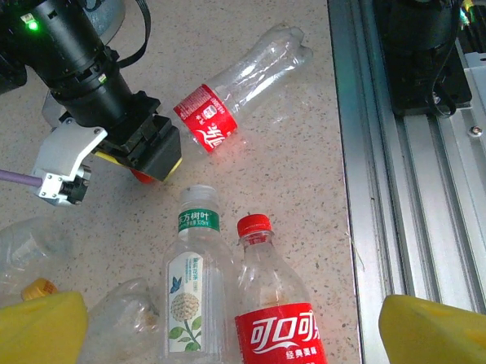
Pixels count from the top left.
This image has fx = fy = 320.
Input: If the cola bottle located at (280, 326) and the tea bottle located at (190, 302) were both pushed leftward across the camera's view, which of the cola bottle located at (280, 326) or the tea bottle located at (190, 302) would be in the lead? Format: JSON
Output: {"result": "the tea bottle"}
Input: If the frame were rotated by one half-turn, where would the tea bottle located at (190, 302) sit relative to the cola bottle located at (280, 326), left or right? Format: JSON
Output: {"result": "right"}
